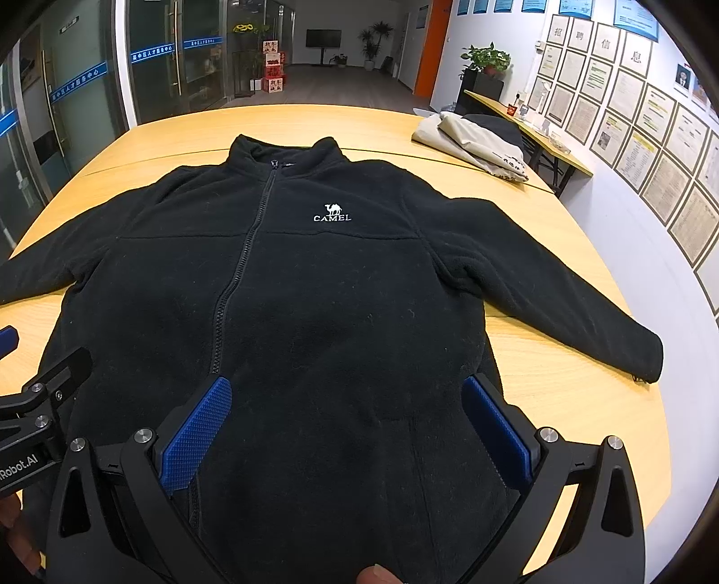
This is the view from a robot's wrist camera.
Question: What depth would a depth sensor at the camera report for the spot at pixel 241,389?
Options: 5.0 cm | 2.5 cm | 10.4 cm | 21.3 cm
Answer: 21.3 cm

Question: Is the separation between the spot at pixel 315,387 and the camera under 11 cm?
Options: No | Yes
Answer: No

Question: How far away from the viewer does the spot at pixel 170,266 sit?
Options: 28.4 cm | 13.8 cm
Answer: 28.4 cm

